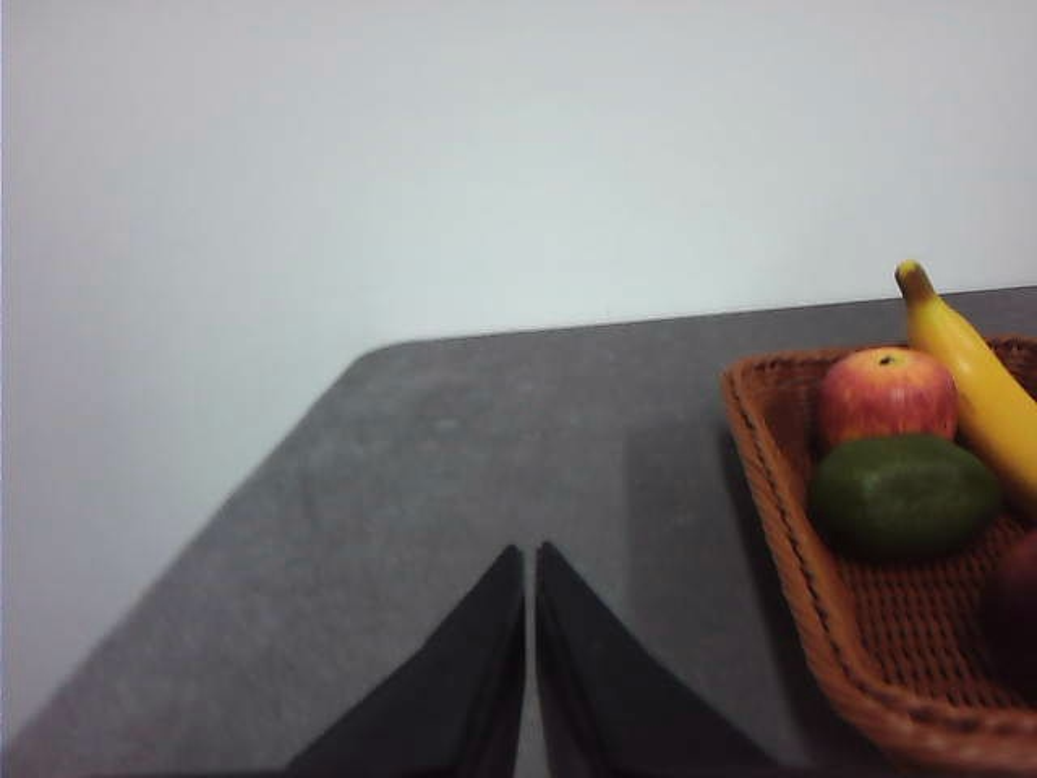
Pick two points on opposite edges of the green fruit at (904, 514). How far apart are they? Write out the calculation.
Actual size ≈ 5.6 cm
Edge pixels: (904, 435), (904, 559)
Apparent size = 559 − 435 = 124 px
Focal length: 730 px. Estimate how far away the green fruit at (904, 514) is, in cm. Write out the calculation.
Distance = focal length × actual size / apparent size = 730 × 5.6 / 124 = 33.0 cm
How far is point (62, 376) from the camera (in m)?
0.795
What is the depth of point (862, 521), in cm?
32.2
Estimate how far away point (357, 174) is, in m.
0.701
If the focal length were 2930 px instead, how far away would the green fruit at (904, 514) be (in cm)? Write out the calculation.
Distance = focal length × actual size / apparent size = 2930 × 5.6 / 124 = 132.3 cm
